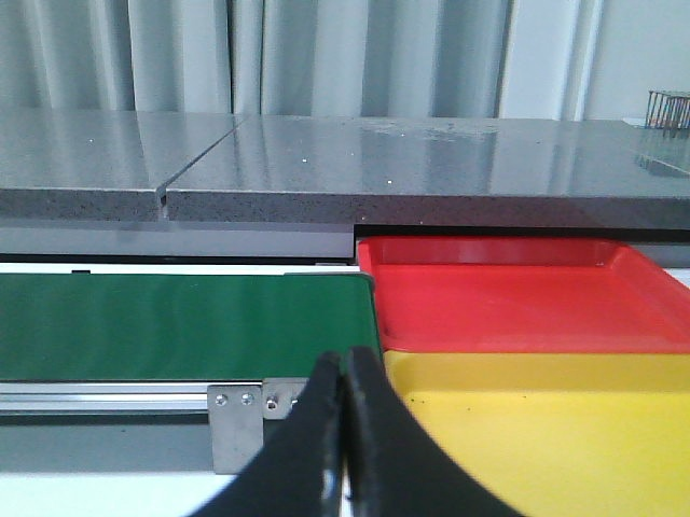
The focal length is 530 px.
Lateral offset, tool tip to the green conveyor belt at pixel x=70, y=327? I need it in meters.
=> 0.196 m to the left
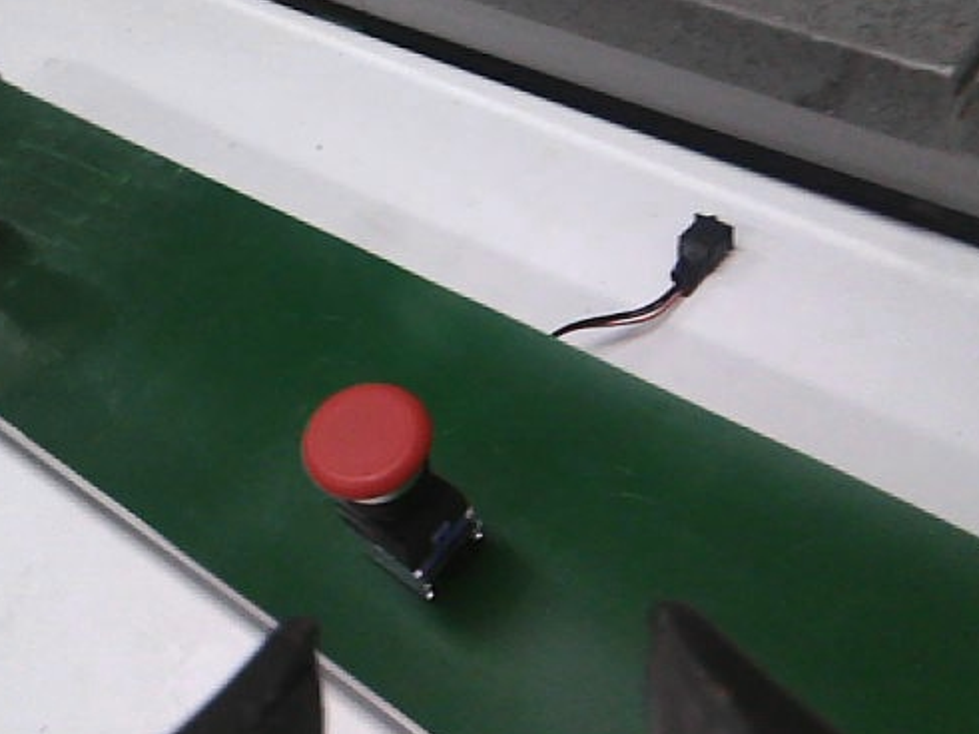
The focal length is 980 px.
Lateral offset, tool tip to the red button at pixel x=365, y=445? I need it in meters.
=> 0.034 m to the left
